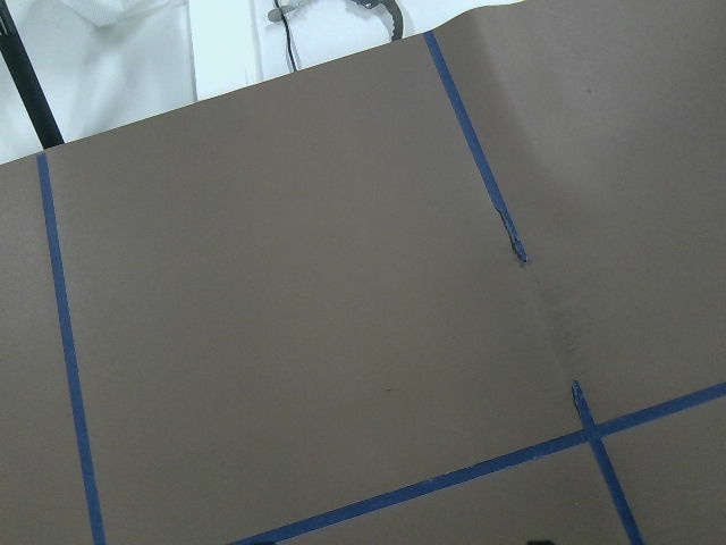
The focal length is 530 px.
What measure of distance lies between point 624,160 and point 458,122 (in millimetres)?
153

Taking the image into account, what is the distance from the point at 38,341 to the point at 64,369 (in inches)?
1.50

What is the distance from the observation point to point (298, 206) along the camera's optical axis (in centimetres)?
48.8

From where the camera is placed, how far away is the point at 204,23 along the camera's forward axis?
657 millimetres

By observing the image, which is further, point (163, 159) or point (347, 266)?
point (163, 159)

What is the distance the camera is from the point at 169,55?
0.66m

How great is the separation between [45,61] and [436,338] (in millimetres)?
609

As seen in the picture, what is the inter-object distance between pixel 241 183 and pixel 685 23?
1.491ft

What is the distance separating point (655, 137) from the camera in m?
0.48

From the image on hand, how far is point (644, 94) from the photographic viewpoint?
49.0 centimetres

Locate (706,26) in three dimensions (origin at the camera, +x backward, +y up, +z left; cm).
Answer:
(-50.3, 23.9, -32.9)

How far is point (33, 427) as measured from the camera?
452 mm

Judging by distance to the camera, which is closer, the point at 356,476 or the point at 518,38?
the point at 356,476

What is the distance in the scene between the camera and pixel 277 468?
0.43 meters

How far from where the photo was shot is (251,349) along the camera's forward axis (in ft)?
1.50

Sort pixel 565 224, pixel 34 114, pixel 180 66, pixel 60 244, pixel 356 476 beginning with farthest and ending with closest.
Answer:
pixel 180 66 → pixel 34 114 → pixel 60 244 → pixel 565 224 → pixel 356 476

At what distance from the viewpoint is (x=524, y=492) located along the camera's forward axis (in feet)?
1.35

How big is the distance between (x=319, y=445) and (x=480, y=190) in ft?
0.86

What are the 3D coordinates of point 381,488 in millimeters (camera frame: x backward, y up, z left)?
(-421, -170, -14)

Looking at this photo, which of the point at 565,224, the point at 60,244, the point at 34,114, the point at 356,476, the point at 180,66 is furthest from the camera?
the point at 180,66

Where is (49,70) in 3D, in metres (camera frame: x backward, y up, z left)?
(-0.663, 0.259, 0.397)

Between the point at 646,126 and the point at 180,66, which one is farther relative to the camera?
the point at 180,66

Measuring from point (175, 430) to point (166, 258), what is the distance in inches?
6.05
